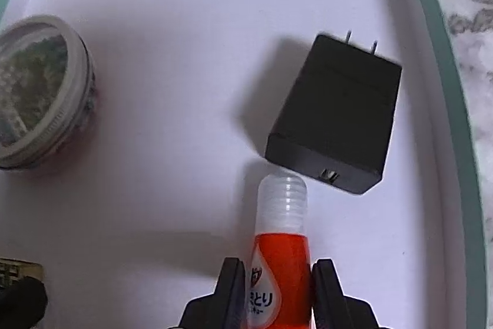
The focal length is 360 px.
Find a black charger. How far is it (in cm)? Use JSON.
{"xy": [331, 132], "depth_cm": 12.4}
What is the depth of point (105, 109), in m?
0.153
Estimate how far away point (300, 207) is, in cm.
12.8
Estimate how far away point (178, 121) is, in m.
0.152
